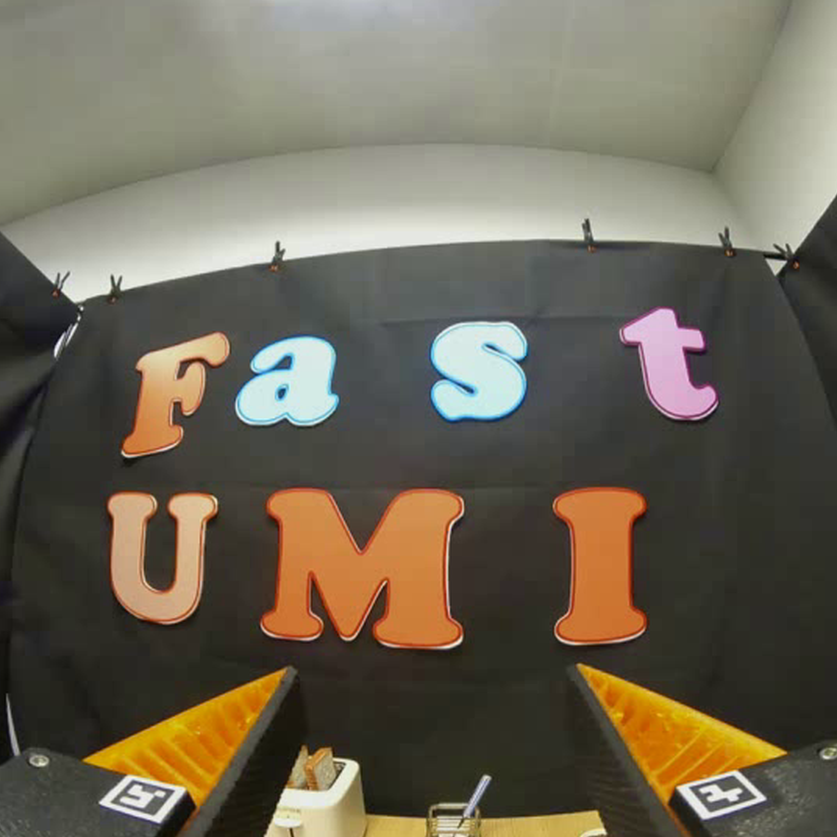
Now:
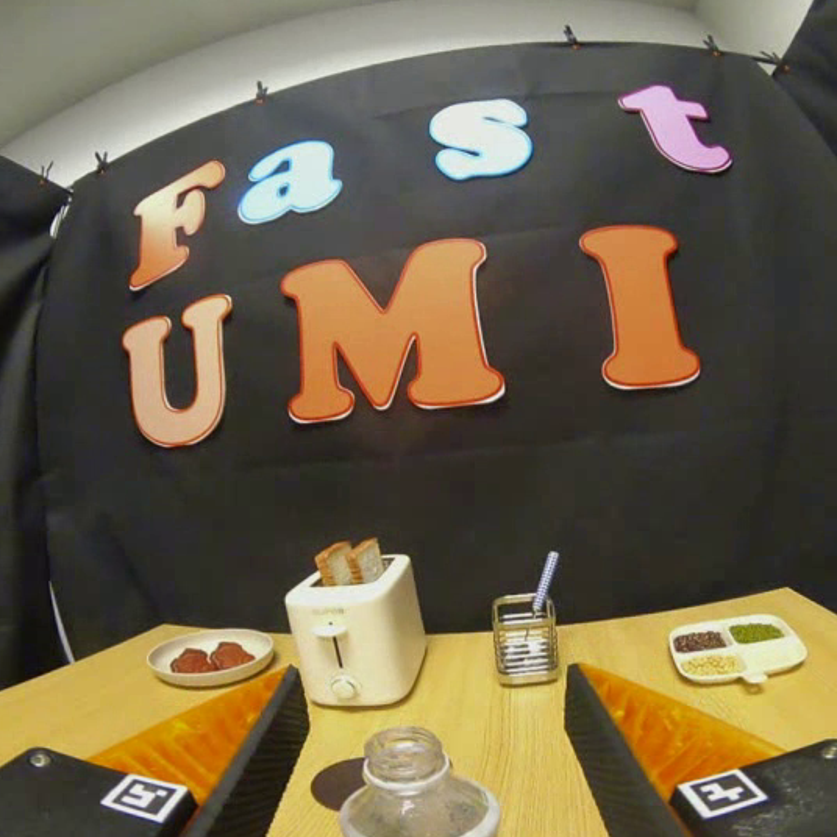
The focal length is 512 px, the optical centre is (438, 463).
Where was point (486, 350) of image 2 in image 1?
[450, 602]
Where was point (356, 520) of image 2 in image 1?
[313, 726]
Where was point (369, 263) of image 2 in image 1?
[353, 498]
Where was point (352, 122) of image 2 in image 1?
[358, 324]
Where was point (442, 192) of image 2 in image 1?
[433, 432]
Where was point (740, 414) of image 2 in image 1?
[677, 666]
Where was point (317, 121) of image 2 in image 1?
[326, 312]
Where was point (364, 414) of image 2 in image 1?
[330, 640]
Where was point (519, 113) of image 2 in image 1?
[520, 341]
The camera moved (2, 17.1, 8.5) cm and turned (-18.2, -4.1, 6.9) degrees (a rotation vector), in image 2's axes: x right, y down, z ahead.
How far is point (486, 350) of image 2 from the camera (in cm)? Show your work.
Match in image 1: (450, 602)
Lens distortion: too large to triangulate
Depth by eye ≈ 72.2 cm
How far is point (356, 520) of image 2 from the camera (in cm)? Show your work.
Match in image 1: (313, 726)
Lens distortion: too large to triangulate
Depth by eye ≈ 77.8 cm
